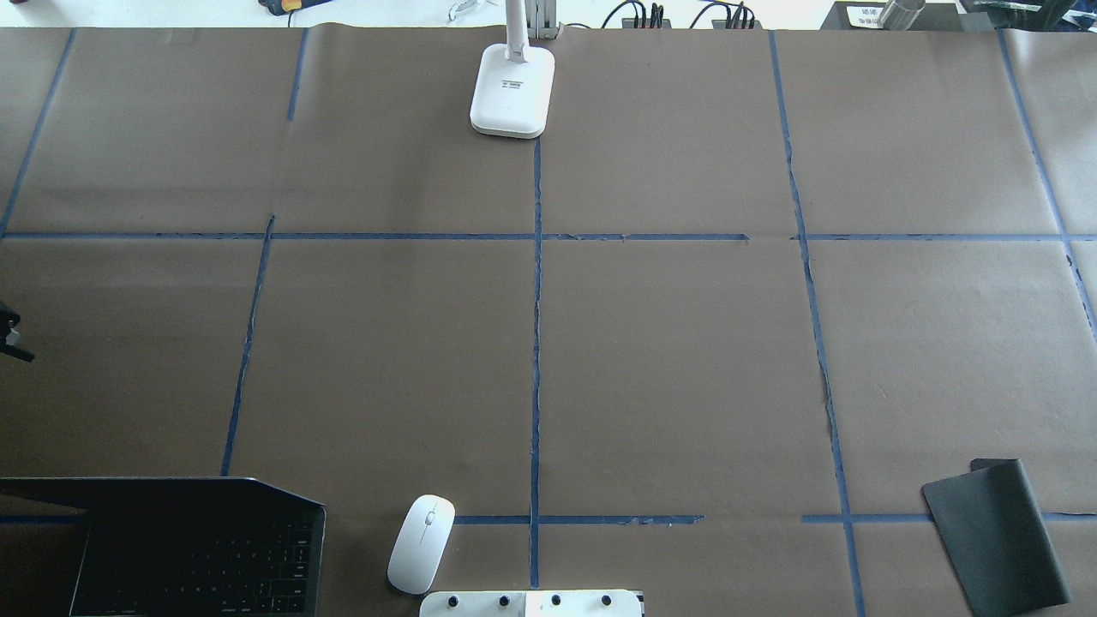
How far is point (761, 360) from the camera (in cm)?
83.1
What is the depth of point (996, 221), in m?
0.911
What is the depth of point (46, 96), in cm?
97.9
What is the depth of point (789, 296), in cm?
86.3
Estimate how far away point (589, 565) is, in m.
0.739
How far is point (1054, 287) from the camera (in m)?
0.874
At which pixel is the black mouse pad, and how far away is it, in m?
(992, 532), 0.758 m
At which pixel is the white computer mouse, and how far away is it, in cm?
(427, 525), 73.2 cm
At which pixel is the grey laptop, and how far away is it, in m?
(153, 548), 0.731 m
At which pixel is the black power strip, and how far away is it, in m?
(740, 21), 1.122 m
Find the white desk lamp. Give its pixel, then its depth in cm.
(511, 98), 96.3 cm
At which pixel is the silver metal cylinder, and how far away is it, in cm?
(899, 14), 107.5 cm
